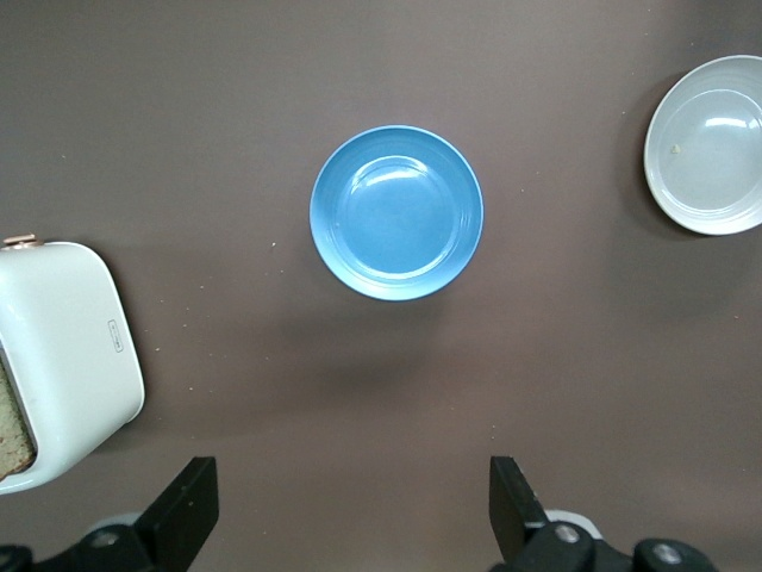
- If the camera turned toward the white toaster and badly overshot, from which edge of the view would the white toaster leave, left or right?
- right
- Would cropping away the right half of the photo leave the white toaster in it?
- yes
